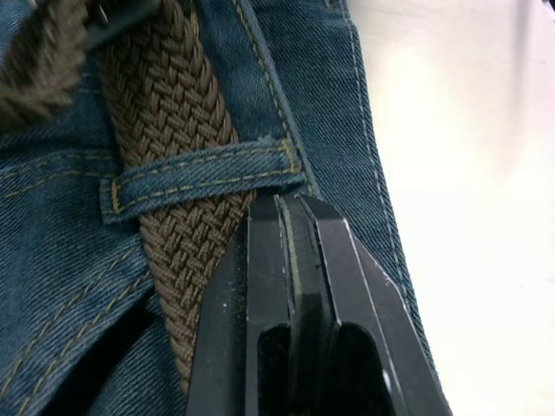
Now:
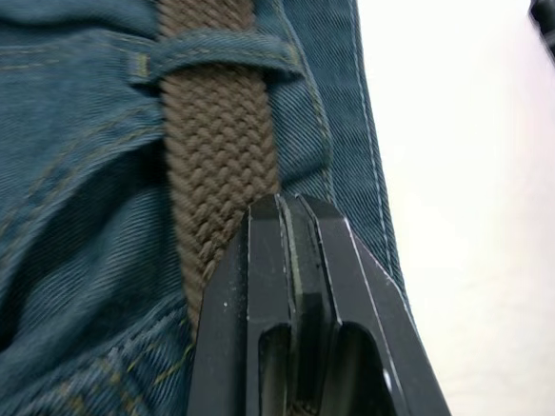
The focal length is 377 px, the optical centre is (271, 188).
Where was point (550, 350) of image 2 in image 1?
out of view
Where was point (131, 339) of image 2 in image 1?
out of view
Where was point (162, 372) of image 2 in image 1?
out of view
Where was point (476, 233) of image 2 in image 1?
[538, 336]
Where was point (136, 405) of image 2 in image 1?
out of view
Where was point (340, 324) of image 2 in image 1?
on the gripper
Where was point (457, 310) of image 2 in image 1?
out of view
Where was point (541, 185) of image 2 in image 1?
out of view
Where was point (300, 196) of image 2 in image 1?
on the gripper
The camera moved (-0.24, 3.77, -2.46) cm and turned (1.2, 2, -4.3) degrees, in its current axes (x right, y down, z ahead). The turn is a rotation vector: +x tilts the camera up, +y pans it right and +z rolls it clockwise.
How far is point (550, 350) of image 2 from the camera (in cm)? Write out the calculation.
In image 1: out of view, so can't triangulate
Depth ≈ 12.8 cm
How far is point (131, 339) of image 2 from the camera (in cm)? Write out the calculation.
In image 1: out of view, so can't triangulate
Depth ≈ 7.7 cm
